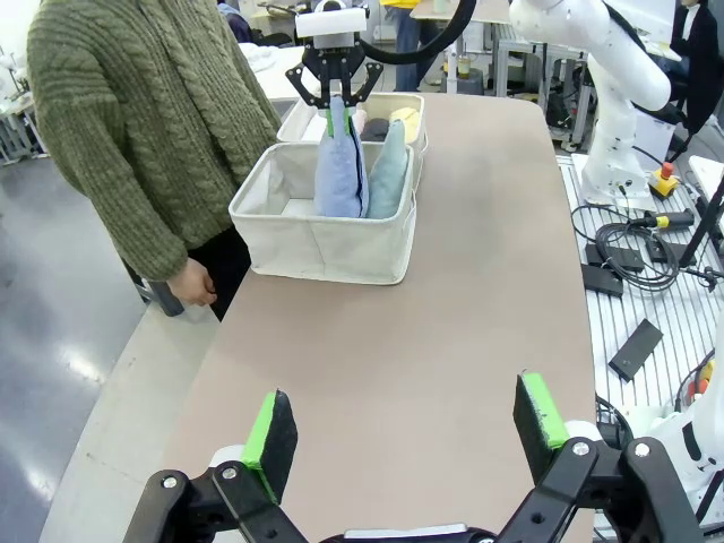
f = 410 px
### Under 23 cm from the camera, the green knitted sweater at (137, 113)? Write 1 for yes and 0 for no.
0

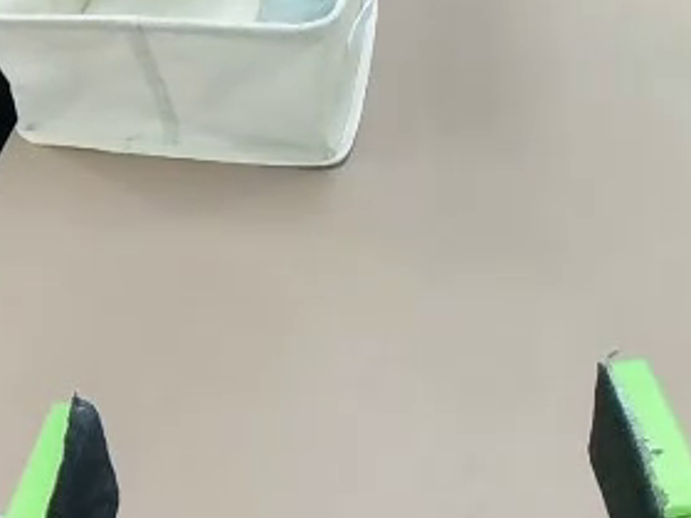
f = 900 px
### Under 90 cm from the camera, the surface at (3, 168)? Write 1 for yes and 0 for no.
1

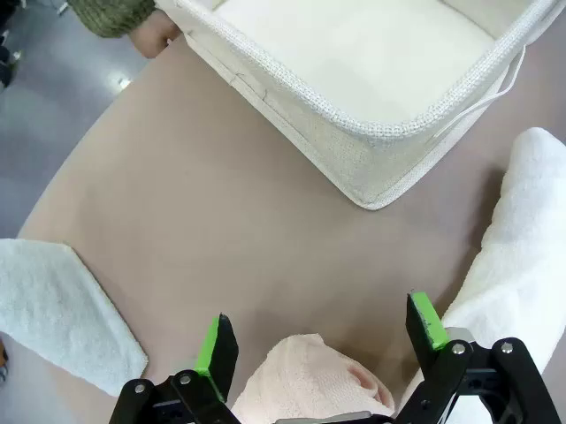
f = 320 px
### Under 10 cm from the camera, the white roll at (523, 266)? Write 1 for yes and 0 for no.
0

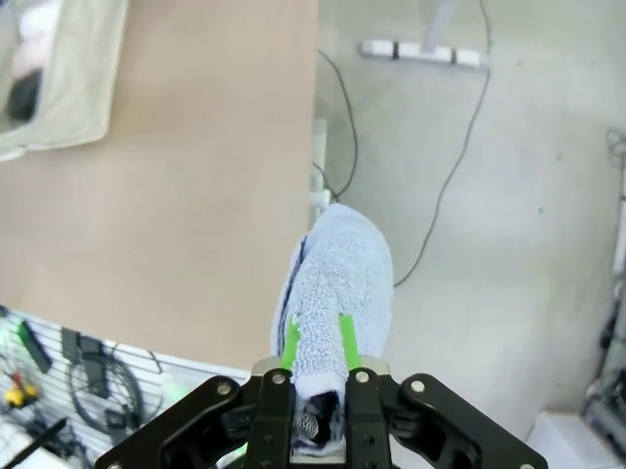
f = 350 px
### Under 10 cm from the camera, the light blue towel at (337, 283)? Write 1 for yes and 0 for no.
0

